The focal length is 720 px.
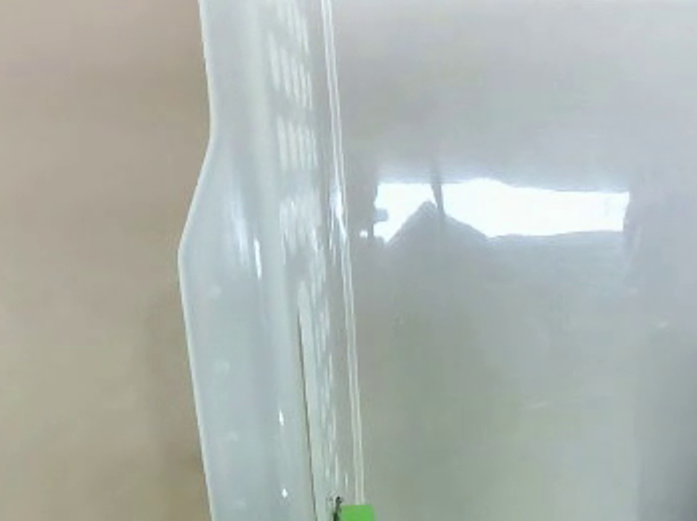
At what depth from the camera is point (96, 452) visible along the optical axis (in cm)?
18.7

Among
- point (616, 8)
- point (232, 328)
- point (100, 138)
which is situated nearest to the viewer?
point (232, 328)

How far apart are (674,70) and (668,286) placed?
51 mm

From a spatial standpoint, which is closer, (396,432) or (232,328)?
(232,328)

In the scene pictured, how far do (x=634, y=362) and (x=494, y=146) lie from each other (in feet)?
0.205

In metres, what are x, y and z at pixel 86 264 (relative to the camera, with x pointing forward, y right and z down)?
(0.178, -0.067, 0.000)

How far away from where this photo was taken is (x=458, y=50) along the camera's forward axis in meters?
0.154

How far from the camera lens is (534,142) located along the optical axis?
0.158 metres

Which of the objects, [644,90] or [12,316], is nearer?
[644,90]

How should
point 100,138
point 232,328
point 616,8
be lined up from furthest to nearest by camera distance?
point 100,138
point 616,8
point 232,328

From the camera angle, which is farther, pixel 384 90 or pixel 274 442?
pixel 384 90

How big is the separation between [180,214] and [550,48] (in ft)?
0.316

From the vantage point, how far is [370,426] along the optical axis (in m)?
0.176

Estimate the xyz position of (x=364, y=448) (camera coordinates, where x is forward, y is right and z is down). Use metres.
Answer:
(0.181, 0.004, 0.048)

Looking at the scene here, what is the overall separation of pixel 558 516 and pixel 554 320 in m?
0.053

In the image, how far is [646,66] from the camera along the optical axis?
154mm

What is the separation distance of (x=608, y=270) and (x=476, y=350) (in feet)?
0.120

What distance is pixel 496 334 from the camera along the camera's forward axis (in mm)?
166

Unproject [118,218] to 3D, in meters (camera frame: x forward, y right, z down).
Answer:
(0.176, -0.058, -0.011)

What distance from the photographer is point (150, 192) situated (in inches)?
6.87

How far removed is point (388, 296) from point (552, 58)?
0.219 feet

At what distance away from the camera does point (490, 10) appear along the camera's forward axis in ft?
0.501

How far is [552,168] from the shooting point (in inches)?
6.26
